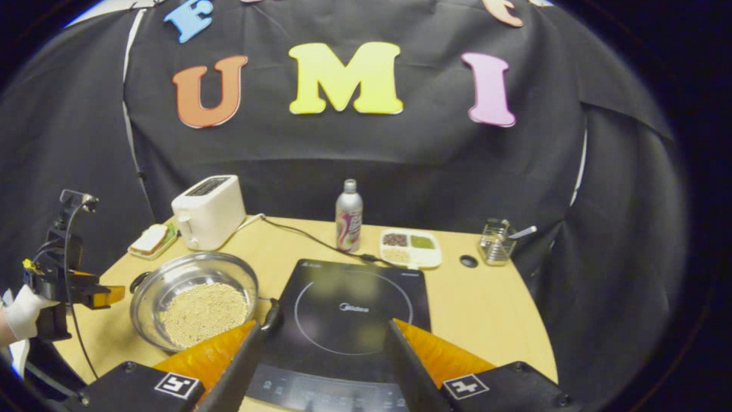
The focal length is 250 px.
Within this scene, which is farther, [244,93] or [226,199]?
[244,93]

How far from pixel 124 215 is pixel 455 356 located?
1110 millimetres

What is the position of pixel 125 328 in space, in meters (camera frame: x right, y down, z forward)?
(-0.482, 0.273, 0.249)

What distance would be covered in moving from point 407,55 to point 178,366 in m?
0.879

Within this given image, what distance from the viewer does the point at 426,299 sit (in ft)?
1.320

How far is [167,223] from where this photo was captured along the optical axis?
624 mm

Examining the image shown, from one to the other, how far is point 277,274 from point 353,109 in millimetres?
578

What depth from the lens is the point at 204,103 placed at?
2.160 feet

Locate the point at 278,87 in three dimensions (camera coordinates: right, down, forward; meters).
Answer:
(-0.258, -0.446, 0.674)

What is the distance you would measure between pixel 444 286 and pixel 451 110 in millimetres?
575

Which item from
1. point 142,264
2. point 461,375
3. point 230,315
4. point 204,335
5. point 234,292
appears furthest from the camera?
point 142,264

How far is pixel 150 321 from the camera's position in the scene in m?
0.250

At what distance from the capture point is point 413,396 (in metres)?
0.077

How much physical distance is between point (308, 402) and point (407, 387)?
0.725 feet

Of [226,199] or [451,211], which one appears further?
[451,211]

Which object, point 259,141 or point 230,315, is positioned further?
point 259,141

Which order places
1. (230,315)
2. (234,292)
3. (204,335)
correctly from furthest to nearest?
(234,292) > (230,315) > (204,335)

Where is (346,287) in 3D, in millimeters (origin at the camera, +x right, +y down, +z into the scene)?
(-33, 170, 428)

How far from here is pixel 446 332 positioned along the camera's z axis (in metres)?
0.367

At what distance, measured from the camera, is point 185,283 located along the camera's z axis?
37.7 centimetres

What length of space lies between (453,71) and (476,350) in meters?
0.824

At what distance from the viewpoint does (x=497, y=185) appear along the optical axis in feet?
2.502

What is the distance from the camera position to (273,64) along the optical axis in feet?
2.106
